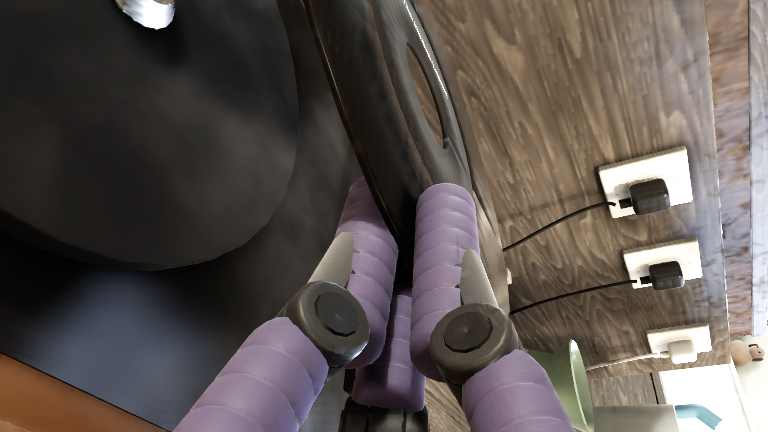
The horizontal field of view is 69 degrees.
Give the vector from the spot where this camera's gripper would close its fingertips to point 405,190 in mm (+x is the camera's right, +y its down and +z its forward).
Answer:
(0, -12, -1)

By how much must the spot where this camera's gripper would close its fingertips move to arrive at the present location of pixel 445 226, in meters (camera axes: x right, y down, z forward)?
(0.008, -0.004, -0.013)

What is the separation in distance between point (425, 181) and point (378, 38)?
0.129ft

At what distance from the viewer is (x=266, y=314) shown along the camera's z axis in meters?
0.24

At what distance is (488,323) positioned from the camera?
8.8cm

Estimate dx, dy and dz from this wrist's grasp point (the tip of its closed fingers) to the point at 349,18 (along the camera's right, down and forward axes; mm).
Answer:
(-13, -51, -2)

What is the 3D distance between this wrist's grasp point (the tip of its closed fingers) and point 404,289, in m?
0.01

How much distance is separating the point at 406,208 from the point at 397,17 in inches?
3.21

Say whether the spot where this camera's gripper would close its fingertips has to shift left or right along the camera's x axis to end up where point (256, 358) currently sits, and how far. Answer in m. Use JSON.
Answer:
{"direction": "left", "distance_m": 0.023}

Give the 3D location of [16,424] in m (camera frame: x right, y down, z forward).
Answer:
(-0.099, 0.056, 0.152)

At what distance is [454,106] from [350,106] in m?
0.14

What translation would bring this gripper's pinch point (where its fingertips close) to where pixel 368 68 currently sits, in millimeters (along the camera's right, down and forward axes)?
(-9, -40, 0)

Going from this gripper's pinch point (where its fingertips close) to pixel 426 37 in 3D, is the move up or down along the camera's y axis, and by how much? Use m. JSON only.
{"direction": "up", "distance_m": 0.076}

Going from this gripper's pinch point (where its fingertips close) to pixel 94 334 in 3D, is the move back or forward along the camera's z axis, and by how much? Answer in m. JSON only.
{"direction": "forward", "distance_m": 0.033}

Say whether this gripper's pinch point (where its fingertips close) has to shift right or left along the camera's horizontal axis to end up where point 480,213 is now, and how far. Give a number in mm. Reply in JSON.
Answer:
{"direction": "right", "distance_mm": 32}

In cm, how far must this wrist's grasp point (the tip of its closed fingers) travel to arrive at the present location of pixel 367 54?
4.5

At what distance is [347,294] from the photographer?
9.4 cm

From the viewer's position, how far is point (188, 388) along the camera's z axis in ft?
0.62

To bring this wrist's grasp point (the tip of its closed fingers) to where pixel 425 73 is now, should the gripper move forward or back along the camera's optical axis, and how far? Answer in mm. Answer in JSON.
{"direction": "forward", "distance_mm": 75}

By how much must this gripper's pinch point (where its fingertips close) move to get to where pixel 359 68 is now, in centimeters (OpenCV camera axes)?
(-1.0, -3.8, -0.6)
